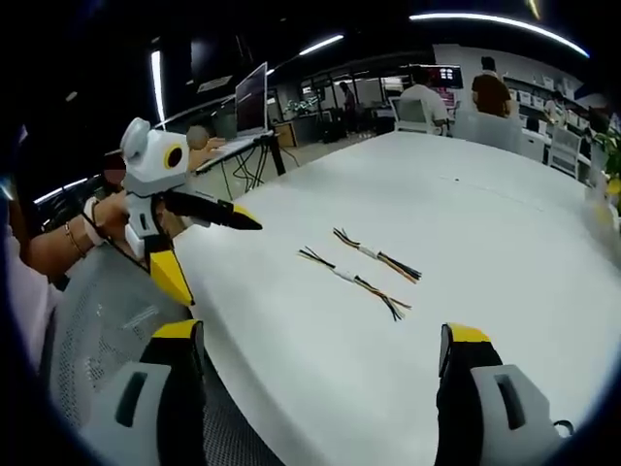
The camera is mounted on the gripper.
From the lens, the spot at pixel (258, 231) is about 0.394 m away.
In this photo, of the spot at pixel (402, 365) and the spot at pixel (430, 277), the more distant one is the spot at pixel (430, 277).
In this photo, of the spot at pixel (303, 145) and the spot at pixel (448, 273), the one closer to the camera is the spot at pixel (448, 273).
By my estimate, the spot at pixel (300, 392) is 0.147 m from the camera.
The spot at pixel (367, 111) sits 4.047 m from the camera.
